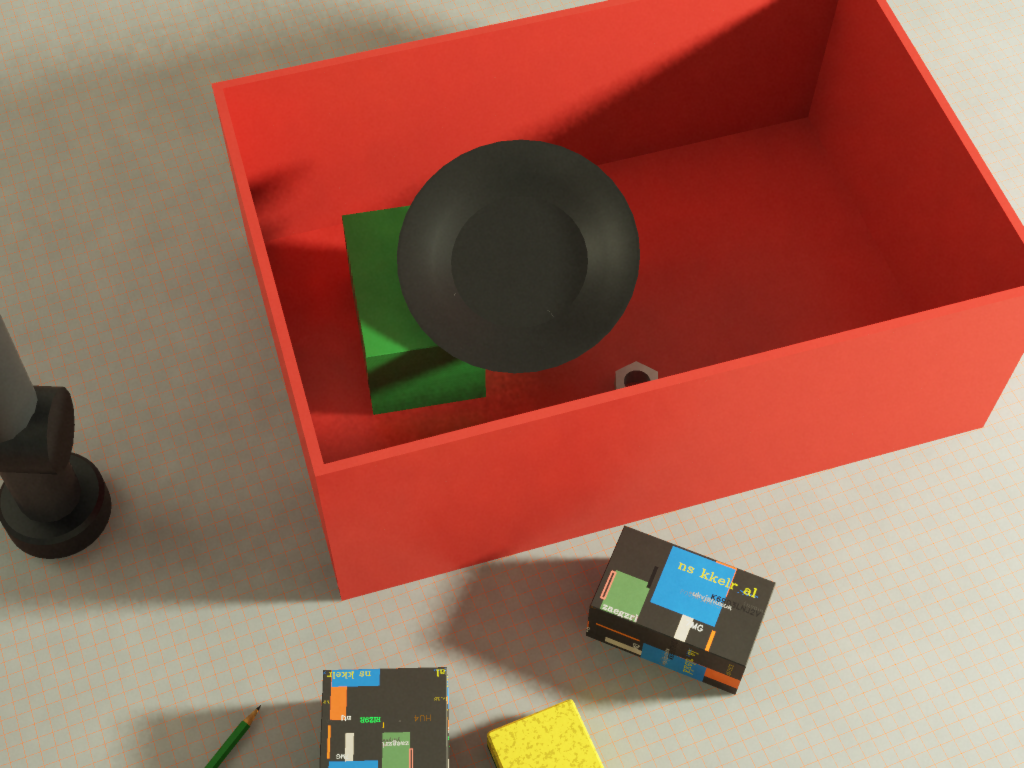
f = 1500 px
### Given the spot at pixel [611, 122] and the box at [679, 609], return the one closer to the camera.
The box at [679, 609]

### In this picture, how far from the camera is the spot at pixel [457, 336]?
About 1.28 m

### How far is the spot at pixel [16, 194] from where the picture was taken?
About 1.50 m

### distance camera the plate at [518, 256]
About 1.31 m

### Is the spot at pixel [498, 134] less than 1 m from the camera? (Y/N)
N

### Which one is closer up, the spot at pixel [225, 464] or the spot at pixel [272, 67]?
The spot at pixel [225, 464]

### Tell me the distance between the camera and the spot at pixel [843, 453].
About 1.32 m

